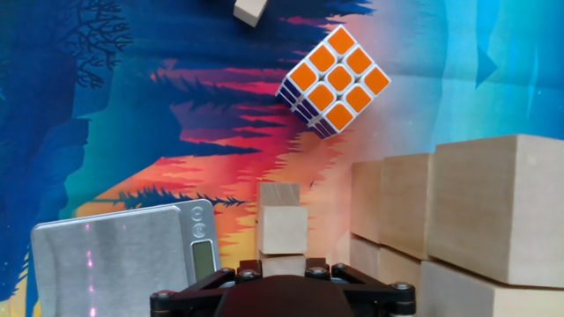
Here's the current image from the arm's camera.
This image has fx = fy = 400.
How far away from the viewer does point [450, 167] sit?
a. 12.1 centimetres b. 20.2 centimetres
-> b. 20.2 centimetres
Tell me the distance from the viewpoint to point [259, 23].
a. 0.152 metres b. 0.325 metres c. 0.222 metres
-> b. 0.325 metres
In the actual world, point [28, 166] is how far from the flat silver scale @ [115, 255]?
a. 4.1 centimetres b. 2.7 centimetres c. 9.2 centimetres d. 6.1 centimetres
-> c. 9.2 centimetres
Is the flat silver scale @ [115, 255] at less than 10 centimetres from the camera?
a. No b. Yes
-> a. No
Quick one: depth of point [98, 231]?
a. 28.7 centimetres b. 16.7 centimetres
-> a. 28.7 centimetres
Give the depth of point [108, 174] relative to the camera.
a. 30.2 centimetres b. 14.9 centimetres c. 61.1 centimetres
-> a. 30.2 centimetres
